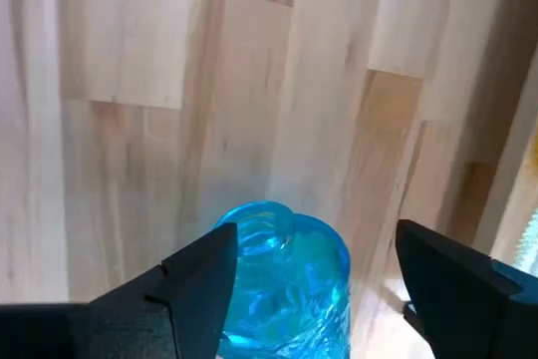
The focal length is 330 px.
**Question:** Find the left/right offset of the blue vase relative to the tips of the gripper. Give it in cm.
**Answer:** left 1.0 centimeters

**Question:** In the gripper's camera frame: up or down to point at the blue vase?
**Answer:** down

